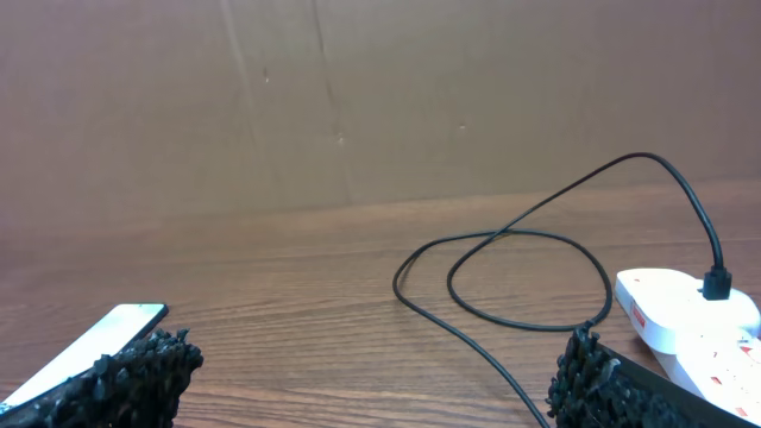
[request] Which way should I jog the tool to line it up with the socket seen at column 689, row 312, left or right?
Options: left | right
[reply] right
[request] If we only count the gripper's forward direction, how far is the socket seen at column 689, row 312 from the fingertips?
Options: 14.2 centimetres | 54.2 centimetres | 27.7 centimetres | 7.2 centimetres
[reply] 14.2 centimetres
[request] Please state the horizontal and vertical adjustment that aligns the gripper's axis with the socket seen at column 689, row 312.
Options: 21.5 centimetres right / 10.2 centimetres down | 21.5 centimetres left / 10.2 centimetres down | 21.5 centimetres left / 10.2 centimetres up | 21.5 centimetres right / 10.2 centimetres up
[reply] 21.5 centimetres right / 10.2 centimetres down
